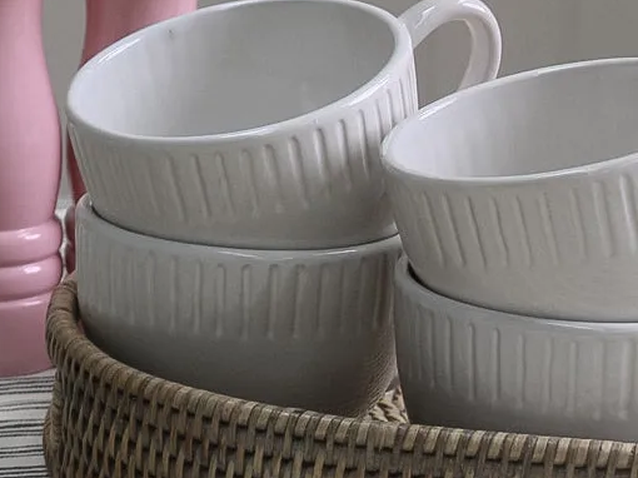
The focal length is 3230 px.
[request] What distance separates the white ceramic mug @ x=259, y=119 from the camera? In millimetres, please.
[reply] 1117 mm
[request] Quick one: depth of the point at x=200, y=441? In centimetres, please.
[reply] 101.7 cm
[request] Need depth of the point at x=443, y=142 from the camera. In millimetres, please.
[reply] 1046 mm
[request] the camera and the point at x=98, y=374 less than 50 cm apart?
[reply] no
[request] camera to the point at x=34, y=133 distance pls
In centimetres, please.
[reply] 122.1 cm
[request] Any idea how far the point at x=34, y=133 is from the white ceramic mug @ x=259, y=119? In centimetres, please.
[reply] 12.6 cm
